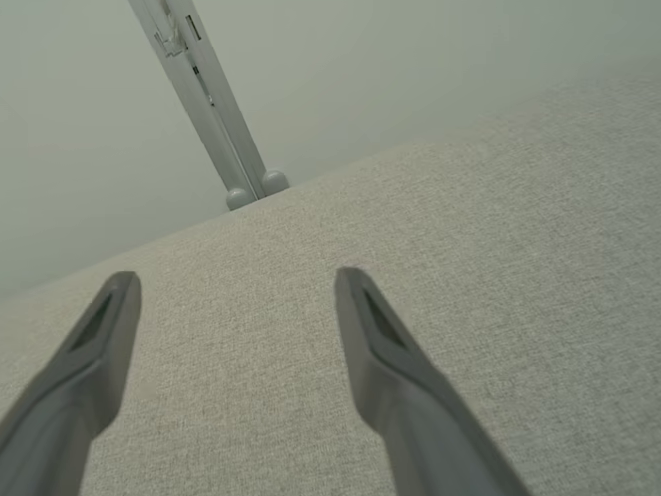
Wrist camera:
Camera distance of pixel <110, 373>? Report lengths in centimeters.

8.0 cm

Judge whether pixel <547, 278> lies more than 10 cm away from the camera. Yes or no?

yes

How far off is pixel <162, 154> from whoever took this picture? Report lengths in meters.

0.719 m

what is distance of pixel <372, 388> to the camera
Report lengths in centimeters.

9.0 cm

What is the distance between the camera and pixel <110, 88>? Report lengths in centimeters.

65.2 cm

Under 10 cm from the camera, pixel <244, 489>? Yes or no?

no

